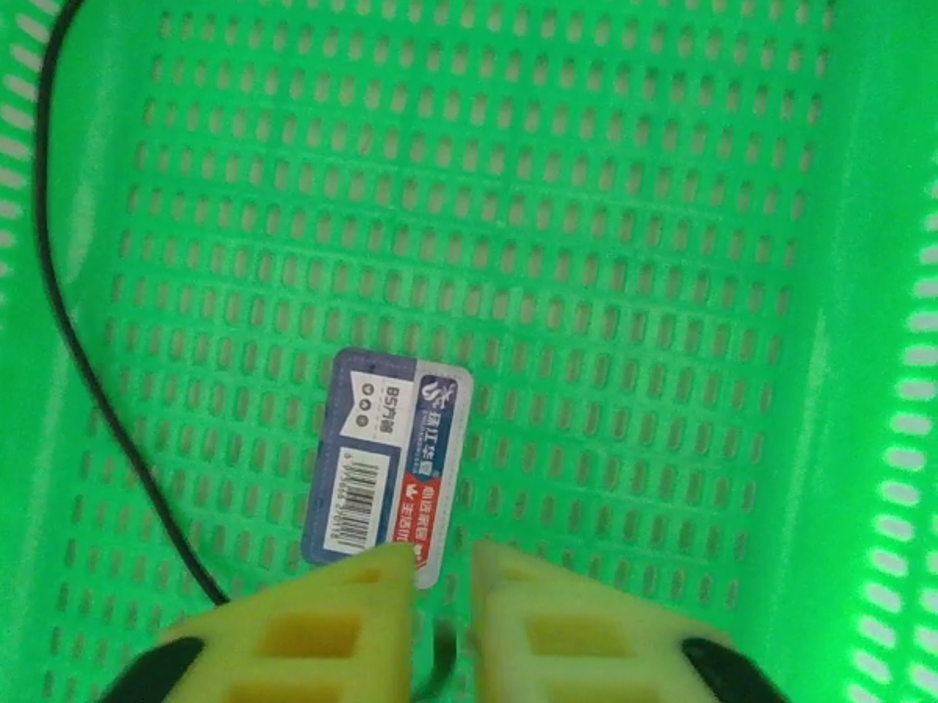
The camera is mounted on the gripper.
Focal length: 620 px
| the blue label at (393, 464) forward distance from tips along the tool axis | 2.1 inches |
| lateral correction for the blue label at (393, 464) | left |
